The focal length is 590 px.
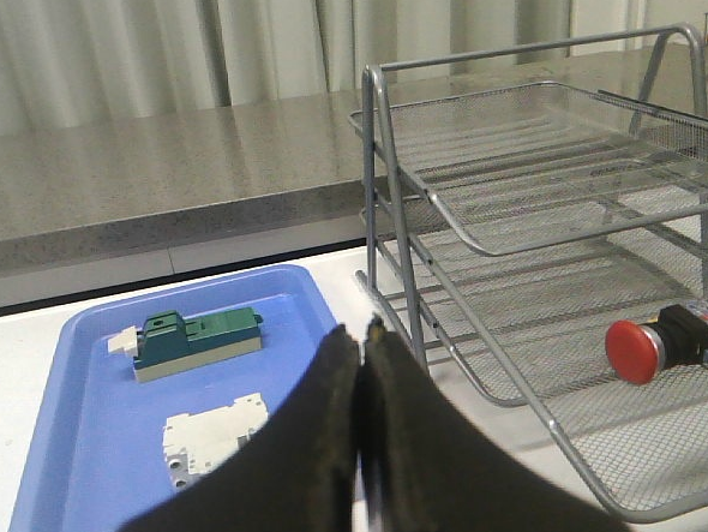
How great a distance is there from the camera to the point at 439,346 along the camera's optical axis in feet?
1.822

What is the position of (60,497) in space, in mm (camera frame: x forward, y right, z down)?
(444, -214, 168)

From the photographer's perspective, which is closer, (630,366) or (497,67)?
(630,366)

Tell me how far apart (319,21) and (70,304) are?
81.3 centimetres

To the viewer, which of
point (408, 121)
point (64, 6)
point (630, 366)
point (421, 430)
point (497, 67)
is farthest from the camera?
point (497, 67)

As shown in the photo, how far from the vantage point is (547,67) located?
1.195 meters

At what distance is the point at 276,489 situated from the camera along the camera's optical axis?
0.069 m

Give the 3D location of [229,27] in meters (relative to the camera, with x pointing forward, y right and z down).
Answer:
(1.189, -0.254, -0.489)

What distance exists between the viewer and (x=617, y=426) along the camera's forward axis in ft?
1.495

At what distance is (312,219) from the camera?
2.501 ft

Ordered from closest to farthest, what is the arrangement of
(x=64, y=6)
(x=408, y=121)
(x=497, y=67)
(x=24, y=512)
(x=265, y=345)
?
1. (x=24, y=512)
2. (x=265, y=345)
3. (x=408, y=121)
4. (x=64, y=6)
5. (x=497, y=67)

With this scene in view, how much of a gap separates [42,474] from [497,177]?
0.433m

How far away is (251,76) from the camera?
126.2 centimetres

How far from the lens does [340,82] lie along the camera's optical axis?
1289 mm

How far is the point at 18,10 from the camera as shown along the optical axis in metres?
1.117

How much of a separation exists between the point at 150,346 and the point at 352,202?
32.0cm

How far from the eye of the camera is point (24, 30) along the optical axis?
3.721ft

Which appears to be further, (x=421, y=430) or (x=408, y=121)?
(x=408, y=121)

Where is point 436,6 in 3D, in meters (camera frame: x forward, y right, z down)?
(1.265, 0.180, -0.568)

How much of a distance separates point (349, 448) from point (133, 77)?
4.119 ft

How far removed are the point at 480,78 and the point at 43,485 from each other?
1041 mm

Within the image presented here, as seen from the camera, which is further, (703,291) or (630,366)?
(703,291)

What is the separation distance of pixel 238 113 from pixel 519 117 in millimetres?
675
